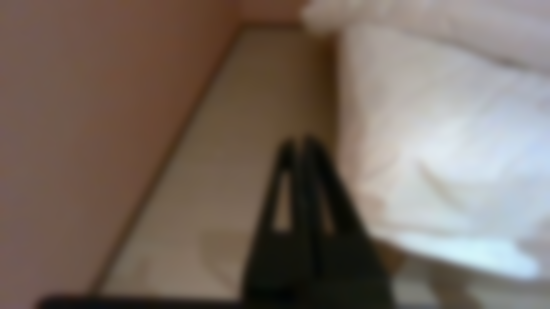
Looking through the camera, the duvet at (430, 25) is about 724 mm away.
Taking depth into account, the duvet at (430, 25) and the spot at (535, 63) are 248 mm apart.
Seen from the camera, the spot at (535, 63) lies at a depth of 589 mm.
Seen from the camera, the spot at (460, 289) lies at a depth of 819 mm.
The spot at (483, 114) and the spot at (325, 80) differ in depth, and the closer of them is the spot at (483, 114).
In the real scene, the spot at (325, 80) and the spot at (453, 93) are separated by 1223 mm, point to point.
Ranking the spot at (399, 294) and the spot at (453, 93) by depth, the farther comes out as the spot at (399, 294).
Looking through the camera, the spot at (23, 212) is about 598 mm away.
